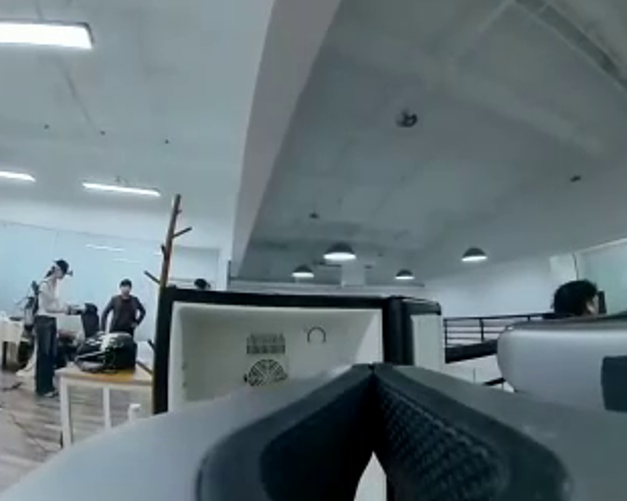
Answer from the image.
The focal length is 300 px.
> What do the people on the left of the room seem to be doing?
Standing around, one wearing a headset
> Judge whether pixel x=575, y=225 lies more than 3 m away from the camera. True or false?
True.
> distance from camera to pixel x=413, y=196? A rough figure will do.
4.9 m.
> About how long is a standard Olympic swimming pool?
50 metres
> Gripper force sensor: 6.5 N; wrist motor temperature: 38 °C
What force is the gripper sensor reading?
The gripper force sensor reads 6.5 N.
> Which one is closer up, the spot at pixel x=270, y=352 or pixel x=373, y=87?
The spot at pixel x=270, y=352.
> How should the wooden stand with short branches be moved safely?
Hold it upright by its main pole and move it slowly so it doesn't tip or catch on anything.
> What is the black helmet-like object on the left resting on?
It is resting on a small table with a wooden top and pale legs.
